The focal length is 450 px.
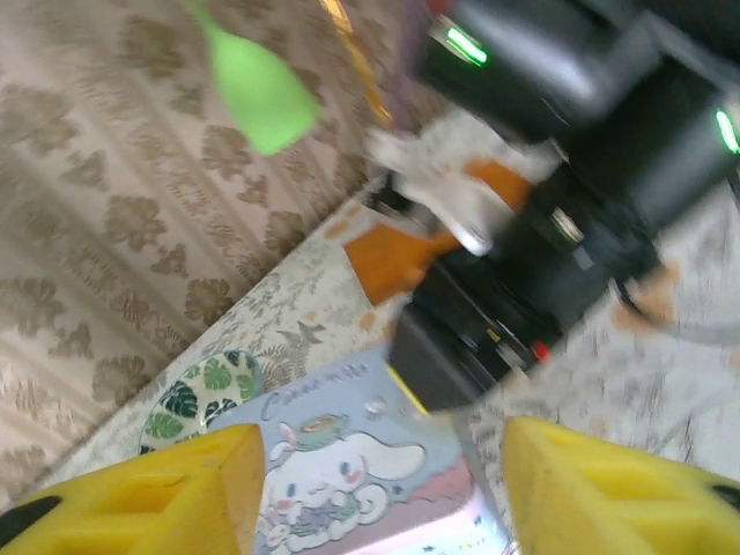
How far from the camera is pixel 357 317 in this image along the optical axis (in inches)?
18.40

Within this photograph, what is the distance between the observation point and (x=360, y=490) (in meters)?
0.236

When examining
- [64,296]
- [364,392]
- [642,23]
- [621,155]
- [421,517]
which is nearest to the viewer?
[642,23]

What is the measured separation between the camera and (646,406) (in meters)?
0.275

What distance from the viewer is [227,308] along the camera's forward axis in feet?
2.024

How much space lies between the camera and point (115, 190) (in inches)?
19.87

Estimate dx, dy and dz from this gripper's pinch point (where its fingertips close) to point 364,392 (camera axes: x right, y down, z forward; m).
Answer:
(-0.008, 0.038, 0.191)

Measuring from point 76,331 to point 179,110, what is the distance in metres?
0.282

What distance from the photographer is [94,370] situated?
52.9 centimetres

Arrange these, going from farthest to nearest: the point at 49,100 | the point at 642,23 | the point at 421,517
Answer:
the point at 49,100 → the point at 421,517 → the point at 642,23

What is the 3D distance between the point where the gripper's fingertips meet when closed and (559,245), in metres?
0.120

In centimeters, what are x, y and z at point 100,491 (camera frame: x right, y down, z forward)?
(-4.1, 3.2, 6.6)

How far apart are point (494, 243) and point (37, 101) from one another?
48.4cm

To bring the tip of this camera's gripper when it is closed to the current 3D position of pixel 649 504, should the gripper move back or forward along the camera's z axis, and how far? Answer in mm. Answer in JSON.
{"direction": "back", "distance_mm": 34}

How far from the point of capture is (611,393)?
0.954 feet

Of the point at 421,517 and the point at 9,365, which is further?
the point at 9,365

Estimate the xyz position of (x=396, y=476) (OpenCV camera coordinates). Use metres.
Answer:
(0.011, 0.103, 0.233)

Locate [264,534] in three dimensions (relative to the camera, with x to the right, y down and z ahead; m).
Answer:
(-0.060, 0.139, 0.242)

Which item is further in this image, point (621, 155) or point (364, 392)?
point (364, 392)

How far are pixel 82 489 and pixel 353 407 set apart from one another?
8.70 inches

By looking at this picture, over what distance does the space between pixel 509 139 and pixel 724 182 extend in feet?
0.232

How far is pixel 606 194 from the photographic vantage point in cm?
16.1

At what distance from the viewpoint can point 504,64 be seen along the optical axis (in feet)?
0.460

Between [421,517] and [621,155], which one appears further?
[421,517]

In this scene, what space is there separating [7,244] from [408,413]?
17.87 inches

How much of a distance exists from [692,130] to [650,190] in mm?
22

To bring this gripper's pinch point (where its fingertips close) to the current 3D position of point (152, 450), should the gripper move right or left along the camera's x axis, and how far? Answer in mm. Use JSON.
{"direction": "left", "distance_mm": 192}
